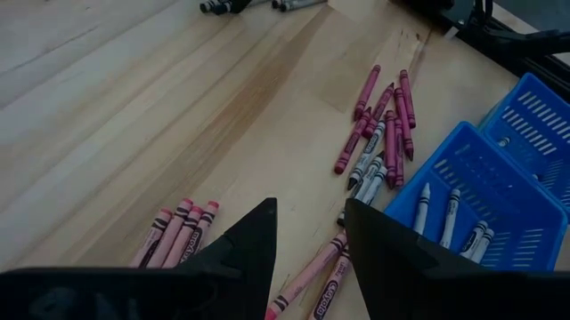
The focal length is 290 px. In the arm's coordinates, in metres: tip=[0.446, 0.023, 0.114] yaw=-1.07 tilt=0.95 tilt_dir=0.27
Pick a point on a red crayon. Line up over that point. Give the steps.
Red crayon: at (341, 164)
Spot straight below the gripper: (252, 271)
Offset right in the image: about 0.070 m
Offset up in the image: about 0.093 m
Image right, in the arm's axes = (cos(yaw), sin(yaw)) = (cos(-1.07), sin(-1.07)) = (0.480, -0.877)
Image up, in the arm's axes = (-sin(yaw), cos(yaw)) = (0.877, 0.480)
Move = offset right * image right + offset up * image up = 0.070 * (0.480, -0.877) + 0.093 * (0.877, 0.480) = (0.115, -0.017) m
Goal = tip + move = (0.446, 0.023) + (0.115, -0.017) = (0.561, 0.006) m
Length of the move = sqrt(0.115^2 + (-0.017)^2) = 0.116 m
Lined up before the move (within 0.02 m)? 0.116 >= 0.02, so no
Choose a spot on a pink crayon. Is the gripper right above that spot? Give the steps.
Pink crayon: at (327, 253)
Spot straight below the gripper: (252, 271)
Offset right in the image: about 0.054 m
Offset up in the image: about 0.015 m
Image right, in the arm's axes = (cos(yaw), sin(yaw)) = (cos(-1.07), sin(-1.07)) = (0.480, -0.877)
Image up, in the arm's axes = (-sin(yaw), cos(yaw)) = (0.877, 0.480)
Move = offset right * image right + offset up * image up = 0.054 * (0.480, -0.877) + 0.015 * (0.877, 0.480) = (0.039, -0.040) m
Goal = tip + move = (0.446, 0.023) + (0.039, -0.040) = (0.485, -0.017) m
Length of the move = sqrt(0.039^2 + (-0.040)^2) = 0.056 m
Lined up (within 0.02 m)? 0.056 >= 0.02, so no
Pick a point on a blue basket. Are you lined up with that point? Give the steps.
Blue basket: at (468, 165)
Spot straight below the gripper: (252, 271)
Offset right in the image: about 0.188 m
Offset up in the image: about 0.098 m
Image right, in the arm's axes = (cos(yaw), sin(yaw)) = (cos(-1.07), sin(-1.07)) = (0.480, -0.877)
Image up, in the arm's axes = (-sin(yaw), cos(yaw)) = (0.877, 0.480)
Move = offset right * image right + offset up * image up = 0.188 * (0.480, -0.877) + 0.098 * (0.877, 0.480) = (0.176, -0.118) m
Goal = tip + move = (0.446, 0.023) + (0.176, -0.118) = (0.622, -0.095) m
Length of the move = sqrt(0.176^2 + (-0.118)^2) = 0.212 m
Lined up (within 0.02 m)? 0.212 >= 0.02, so no
